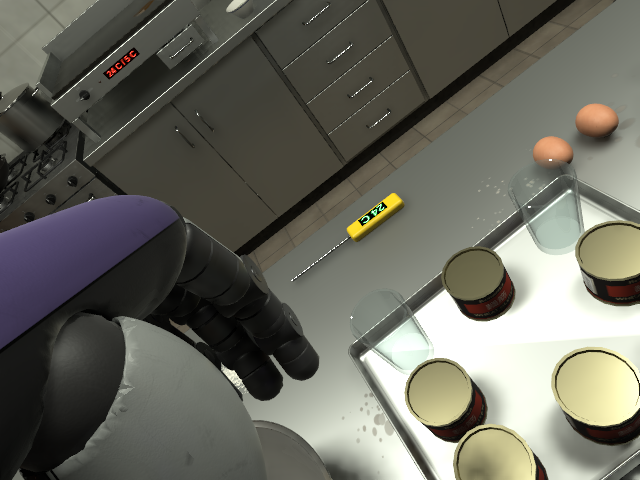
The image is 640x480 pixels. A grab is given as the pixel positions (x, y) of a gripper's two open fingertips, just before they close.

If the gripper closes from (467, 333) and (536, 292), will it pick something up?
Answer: No

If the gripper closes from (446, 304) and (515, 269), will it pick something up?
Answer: Yes

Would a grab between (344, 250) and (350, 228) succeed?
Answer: Yes

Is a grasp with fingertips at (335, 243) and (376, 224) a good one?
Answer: No

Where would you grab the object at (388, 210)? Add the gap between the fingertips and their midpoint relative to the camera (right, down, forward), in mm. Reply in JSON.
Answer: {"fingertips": [[343, 234], [379, 235]], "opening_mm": 72, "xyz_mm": [66, -8, 774]}

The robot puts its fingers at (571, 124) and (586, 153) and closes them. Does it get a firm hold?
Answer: No

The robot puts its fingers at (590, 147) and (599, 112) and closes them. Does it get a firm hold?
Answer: Yes

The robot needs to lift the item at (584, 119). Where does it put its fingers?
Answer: [[566, 134], [632, 121]]

